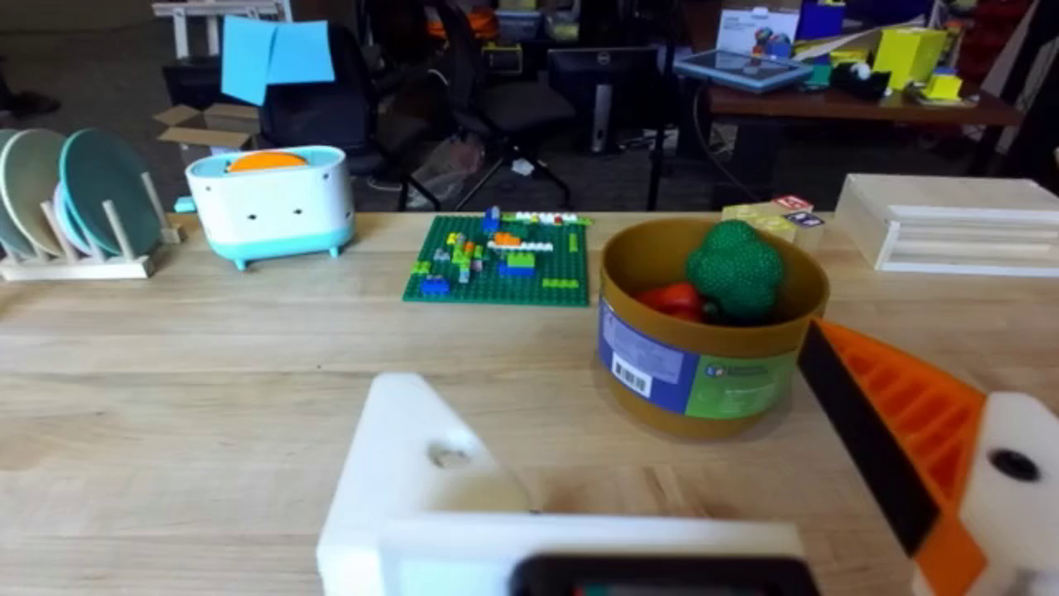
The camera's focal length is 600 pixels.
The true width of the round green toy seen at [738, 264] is 0.065 metres.
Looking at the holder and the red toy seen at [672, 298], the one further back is the holder.
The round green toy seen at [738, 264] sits 0.386 metres from the camera.
